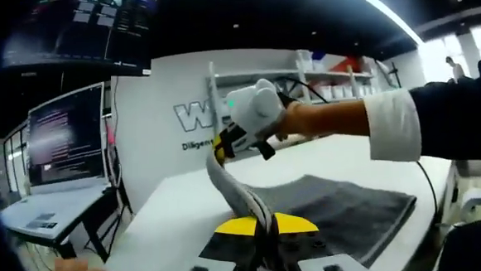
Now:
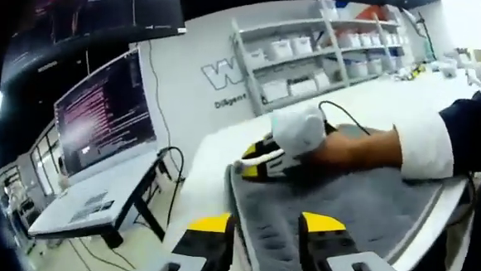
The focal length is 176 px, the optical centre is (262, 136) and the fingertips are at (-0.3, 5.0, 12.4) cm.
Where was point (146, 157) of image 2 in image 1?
[94, 190]
